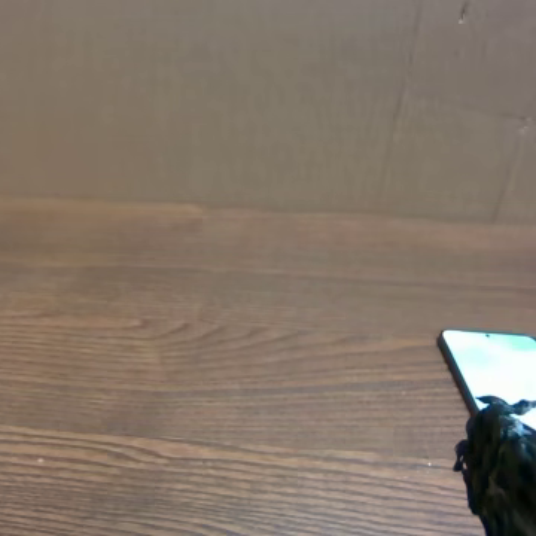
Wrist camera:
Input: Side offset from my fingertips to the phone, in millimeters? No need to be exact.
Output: right: 218 mm
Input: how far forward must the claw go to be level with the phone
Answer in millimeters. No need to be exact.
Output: about 214 mm
